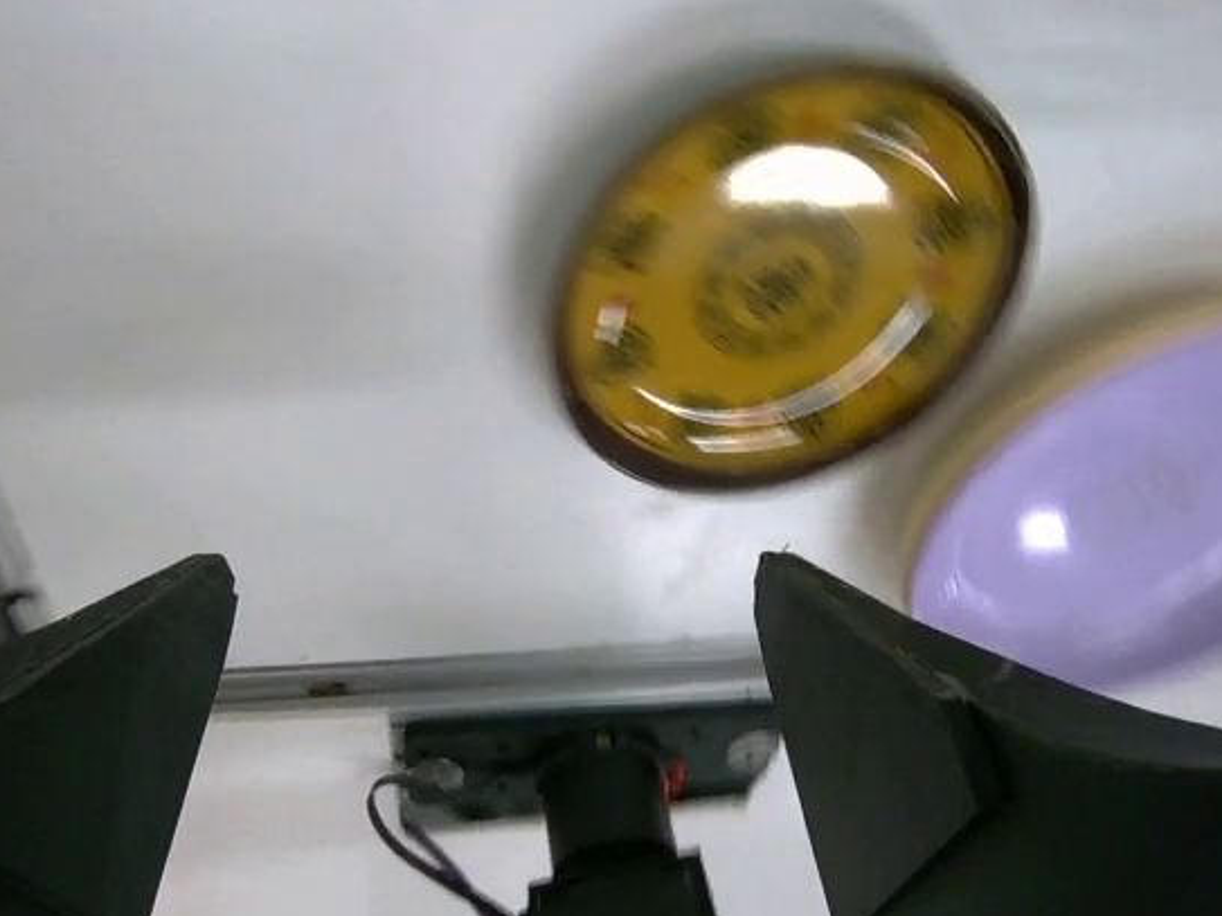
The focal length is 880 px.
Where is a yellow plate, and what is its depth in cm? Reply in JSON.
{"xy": [797, 268], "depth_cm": 27.5}
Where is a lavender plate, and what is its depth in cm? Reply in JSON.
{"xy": [1079, 541], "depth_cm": 37.6}
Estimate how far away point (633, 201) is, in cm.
24.6
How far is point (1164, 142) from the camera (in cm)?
26.8
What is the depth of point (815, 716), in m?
0.119
